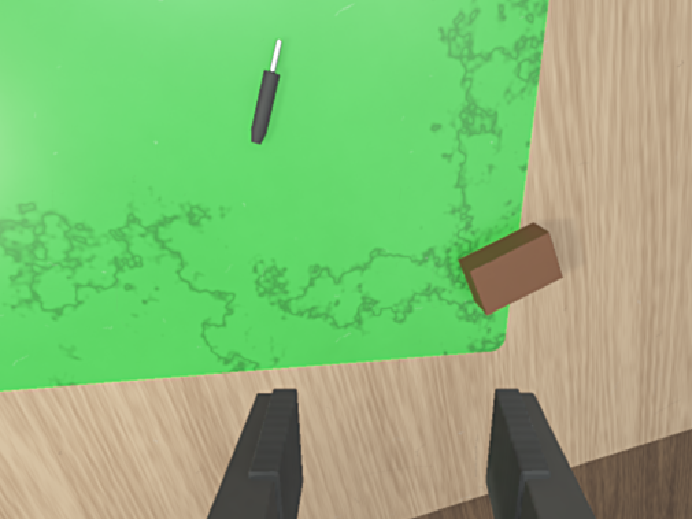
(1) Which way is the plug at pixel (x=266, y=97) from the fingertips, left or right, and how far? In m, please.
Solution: 0.069 metres left
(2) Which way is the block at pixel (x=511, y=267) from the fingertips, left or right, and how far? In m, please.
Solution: 0.088 metres right
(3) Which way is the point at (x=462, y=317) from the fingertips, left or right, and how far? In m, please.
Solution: 0.058 metres right
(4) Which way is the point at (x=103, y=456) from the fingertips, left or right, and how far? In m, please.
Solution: 0.204 metres left
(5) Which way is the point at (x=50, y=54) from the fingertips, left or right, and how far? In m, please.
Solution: 0.181 metres left
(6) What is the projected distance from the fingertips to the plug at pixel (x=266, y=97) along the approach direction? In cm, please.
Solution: roughly 26.8 centimetres
